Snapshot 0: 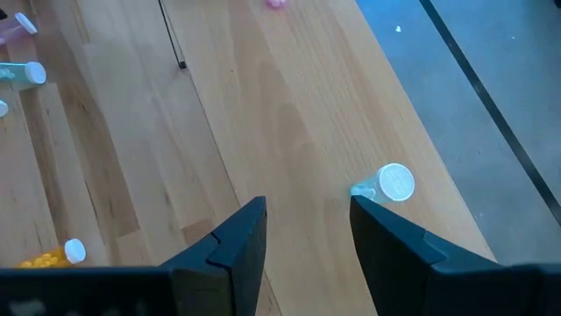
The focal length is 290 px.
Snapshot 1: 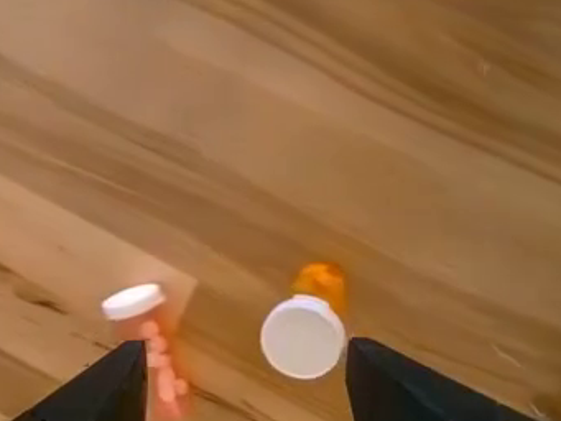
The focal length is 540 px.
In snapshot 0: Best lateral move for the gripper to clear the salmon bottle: right.
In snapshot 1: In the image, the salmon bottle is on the left.
